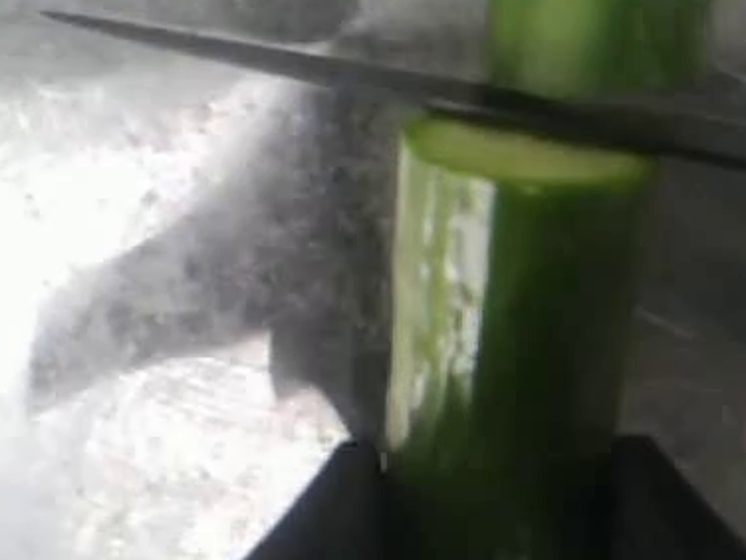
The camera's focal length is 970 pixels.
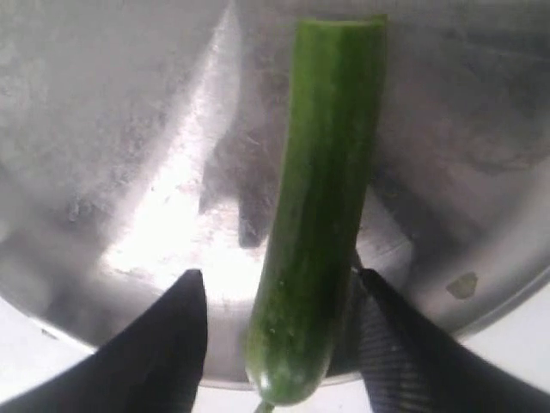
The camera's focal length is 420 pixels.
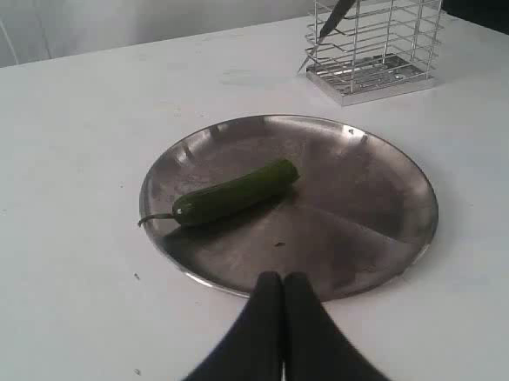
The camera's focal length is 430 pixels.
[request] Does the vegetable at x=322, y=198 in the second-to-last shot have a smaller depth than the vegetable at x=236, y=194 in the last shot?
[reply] Yep
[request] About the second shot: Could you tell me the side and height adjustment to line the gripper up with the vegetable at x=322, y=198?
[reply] Right 1.0 centimeters, up 3.4 centimeters
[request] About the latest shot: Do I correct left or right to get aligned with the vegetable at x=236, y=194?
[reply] Left
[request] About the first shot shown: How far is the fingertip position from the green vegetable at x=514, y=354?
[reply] 3.5 centimeters
